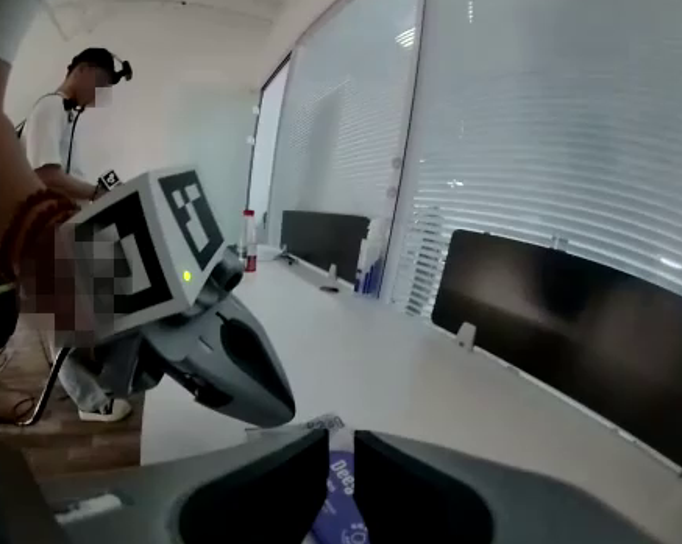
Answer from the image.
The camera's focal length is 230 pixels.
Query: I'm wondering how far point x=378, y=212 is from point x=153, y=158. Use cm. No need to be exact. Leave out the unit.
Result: 228
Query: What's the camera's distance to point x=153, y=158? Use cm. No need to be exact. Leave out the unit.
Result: 178
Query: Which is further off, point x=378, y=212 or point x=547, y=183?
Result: point x=378, y=212
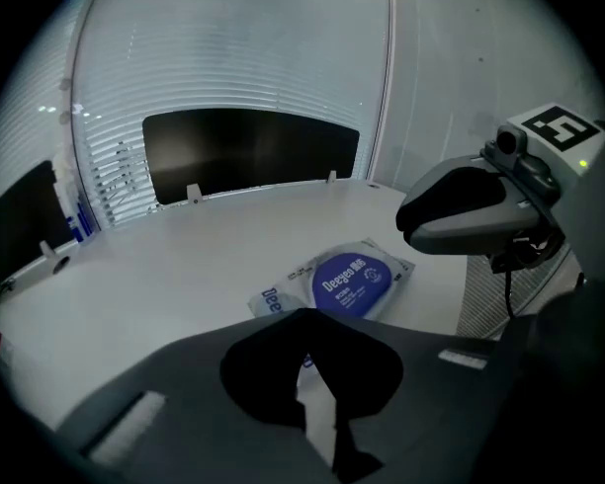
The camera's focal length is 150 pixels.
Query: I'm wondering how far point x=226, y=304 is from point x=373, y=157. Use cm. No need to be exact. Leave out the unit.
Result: 95
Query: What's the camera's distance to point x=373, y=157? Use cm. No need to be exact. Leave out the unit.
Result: 74
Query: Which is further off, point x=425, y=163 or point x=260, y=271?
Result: point x=425, y=163
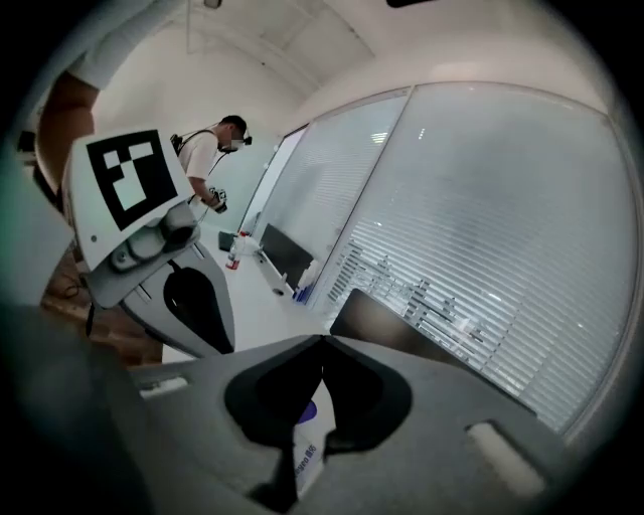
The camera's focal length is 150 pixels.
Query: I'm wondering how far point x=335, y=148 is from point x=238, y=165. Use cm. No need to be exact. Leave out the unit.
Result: 171
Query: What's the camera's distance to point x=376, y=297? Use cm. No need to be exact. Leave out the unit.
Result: 55
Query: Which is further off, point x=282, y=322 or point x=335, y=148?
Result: point x=335, y=148
